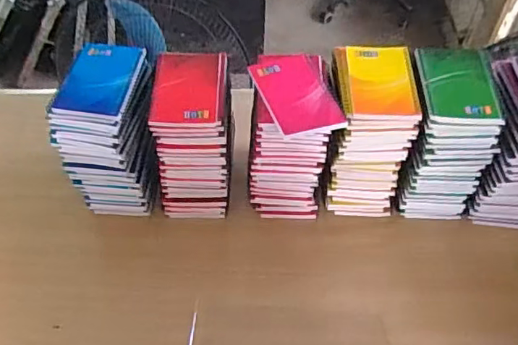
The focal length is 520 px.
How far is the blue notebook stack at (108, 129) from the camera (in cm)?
72.4
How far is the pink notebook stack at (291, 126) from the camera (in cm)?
70.8
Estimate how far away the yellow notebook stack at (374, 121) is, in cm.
72.3
